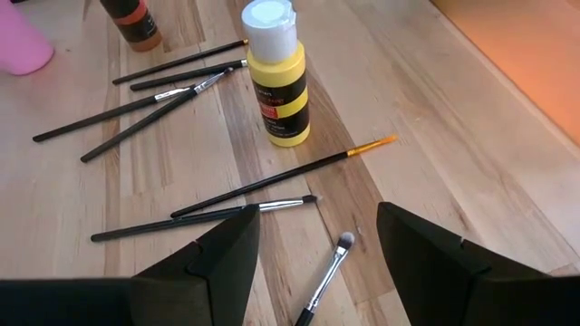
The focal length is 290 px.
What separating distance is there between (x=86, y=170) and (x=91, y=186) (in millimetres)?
17

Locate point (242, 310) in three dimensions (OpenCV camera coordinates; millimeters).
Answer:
(-15, 42, 83)

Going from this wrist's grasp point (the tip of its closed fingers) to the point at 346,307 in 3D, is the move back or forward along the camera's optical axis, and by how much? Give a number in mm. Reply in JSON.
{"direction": "forward", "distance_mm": 55}

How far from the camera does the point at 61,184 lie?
0.735ft

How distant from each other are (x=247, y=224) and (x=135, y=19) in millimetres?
277

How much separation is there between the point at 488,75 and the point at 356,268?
19.7 centimetres

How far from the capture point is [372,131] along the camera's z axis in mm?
224

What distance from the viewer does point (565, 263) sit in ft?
0.55

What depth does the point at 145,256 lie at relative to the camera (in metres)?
0.19

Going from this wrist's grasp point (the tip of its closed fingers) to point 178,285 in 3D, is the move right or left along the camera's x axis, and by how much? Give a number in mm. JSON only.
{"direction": "left", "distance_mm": 29}

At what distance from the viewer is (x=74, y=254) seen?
194 mm

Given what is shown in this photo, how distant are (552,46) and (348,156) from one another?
0.15 m

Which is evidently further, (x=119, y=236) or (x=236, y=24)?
(x=236, y=24)

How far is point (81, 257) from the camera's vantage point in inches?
7.59

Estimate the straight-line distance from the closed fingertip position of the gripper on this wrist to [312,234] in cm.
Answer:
8.3

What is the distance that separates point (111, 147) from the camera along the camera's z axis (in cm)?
23.8

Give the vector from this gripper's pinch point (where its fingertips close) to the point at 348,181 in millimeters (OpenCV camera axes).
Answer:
(26, -5, 95)

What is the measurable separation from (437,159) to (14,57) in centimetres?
39.3

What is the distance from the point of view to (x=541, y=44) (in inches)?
8.00

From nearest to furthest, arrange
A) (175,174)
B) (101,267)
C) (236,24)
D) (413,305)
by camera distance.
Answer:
1. (413,305)
2. (101,267)
3. (175,174)
4. (236,24)

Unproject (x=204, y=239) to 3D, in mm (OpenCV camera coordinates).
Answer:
(-23, 19, 74)

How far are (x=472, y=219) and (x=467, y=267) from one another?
0.15 m

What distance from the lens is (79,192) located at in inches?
8.61

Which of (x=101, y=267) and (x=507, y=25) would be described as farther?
(x=507, y=25)

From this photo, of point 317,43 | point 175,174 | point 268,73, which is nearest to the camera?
point 268,73

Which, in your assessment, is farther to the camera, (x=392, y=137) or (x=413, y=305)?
(x=392, y=137)

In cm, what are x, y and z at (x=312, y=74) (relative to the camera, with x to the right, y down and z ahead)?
(1.4, -7.8, 26.1)
